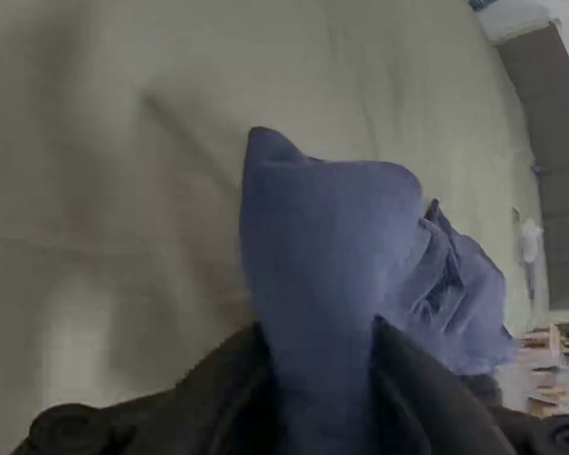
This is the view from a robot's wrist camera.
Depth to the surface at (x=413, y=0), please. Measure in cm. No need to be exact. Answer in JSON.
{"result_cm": 40}
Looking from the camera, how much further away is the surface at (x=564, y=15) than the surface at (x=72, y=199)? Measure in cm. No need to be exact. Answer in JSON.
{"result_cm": 79}
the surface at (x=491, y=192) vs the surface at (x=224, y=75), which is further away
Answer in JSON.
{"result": "surface at (x=491, y=192)"}
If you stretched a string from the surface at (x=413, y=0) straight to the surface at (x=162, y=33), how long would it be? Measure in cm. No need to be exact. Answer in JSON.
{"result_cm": 44}
